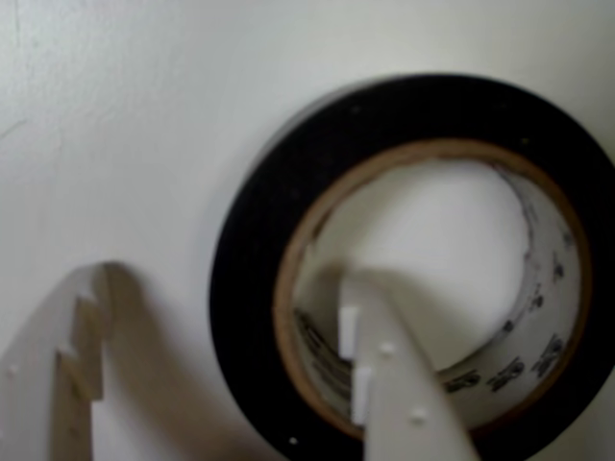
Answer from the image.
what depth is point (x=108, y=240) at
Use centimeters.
Roughly 10.2 centimeters.
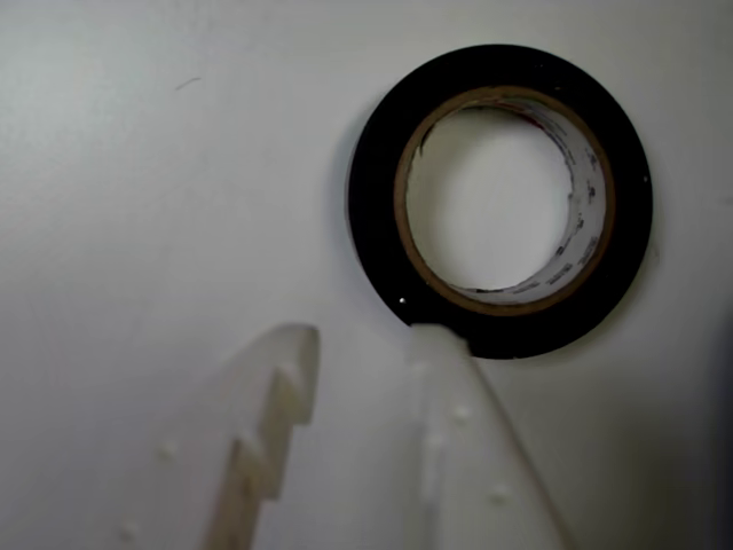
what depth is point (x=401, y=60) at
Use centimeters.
Roughly 11.5 centimeters.
